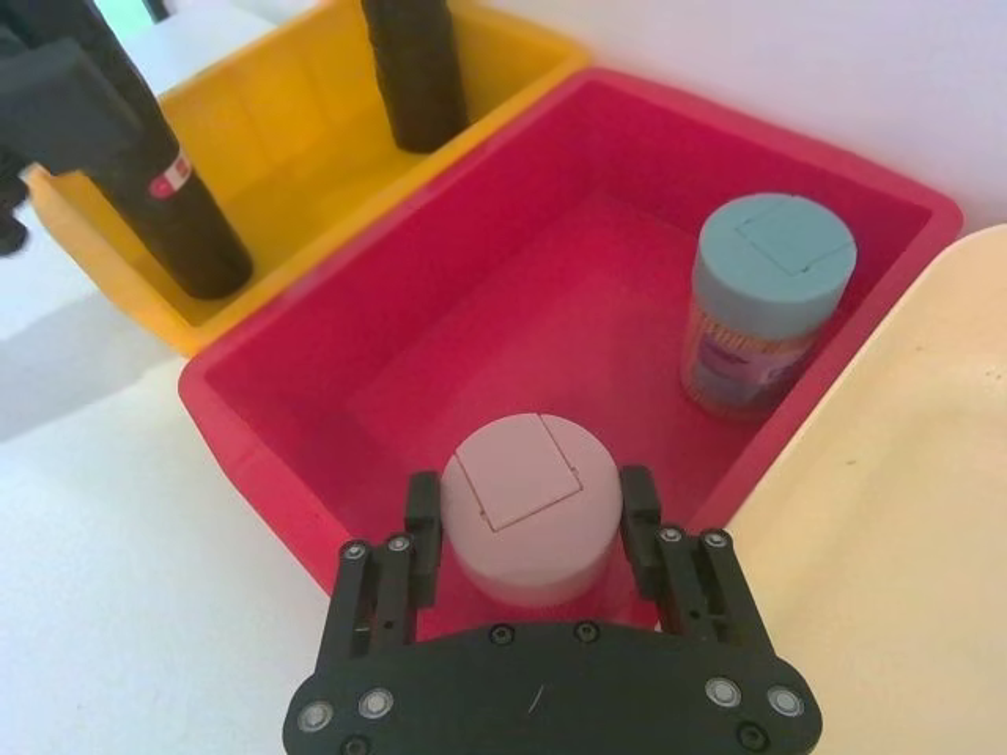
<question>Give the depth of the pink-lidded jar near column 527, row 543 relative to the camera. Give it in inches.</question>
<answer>5.7 in</answer>
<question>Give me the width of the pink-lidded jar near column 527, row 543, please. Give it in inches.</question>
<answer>1.7 in</answer>
